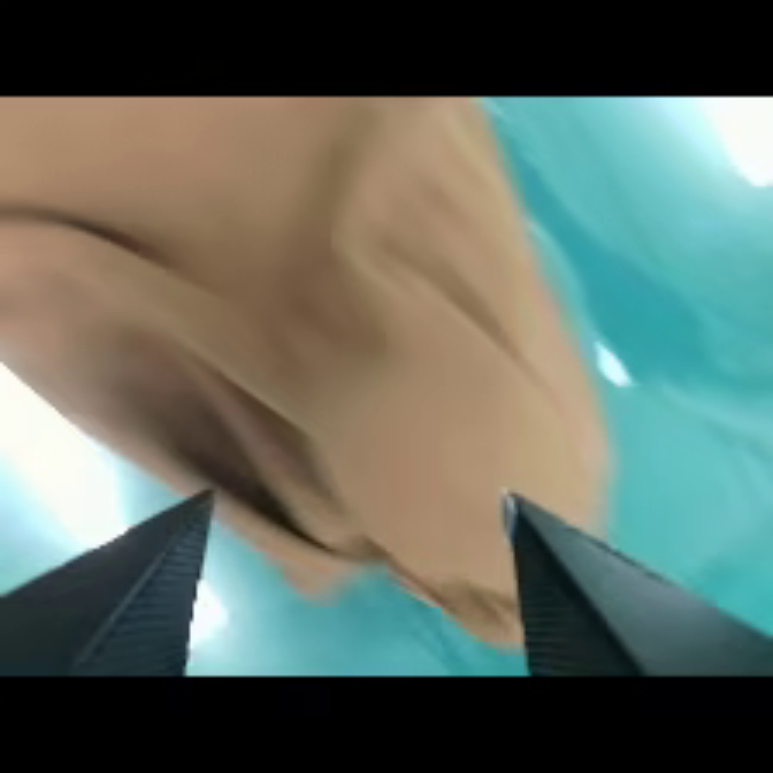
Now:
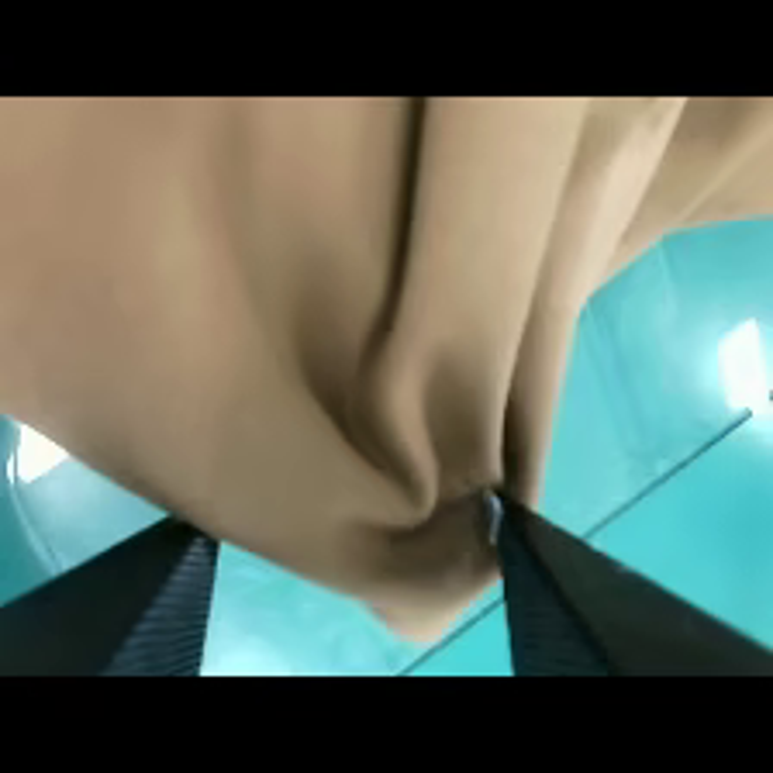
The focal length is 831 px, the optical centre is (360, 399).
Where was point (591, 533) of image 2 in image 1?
out of view
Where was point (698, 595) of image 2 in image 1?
out of view
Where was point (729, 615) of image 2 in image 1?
out of view
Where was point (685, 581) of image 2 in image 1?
out of view
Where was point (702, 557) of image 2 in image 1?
out of view
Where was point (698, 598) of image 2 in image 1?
out of view
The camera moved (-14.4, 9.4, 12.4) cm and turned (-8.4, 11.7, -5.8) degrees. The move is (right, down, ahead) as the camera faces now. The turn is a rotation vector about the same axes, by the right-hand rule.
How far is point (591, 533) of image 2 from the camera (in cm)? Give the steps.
In image 1: out of view, so can't triangulate
Estimated depth ≈ 33.8 cm
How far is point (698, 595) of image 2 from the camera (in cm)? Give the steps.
In image 1: out of view, so can't triangulate
Estimated depth ≈ 37.9 cm
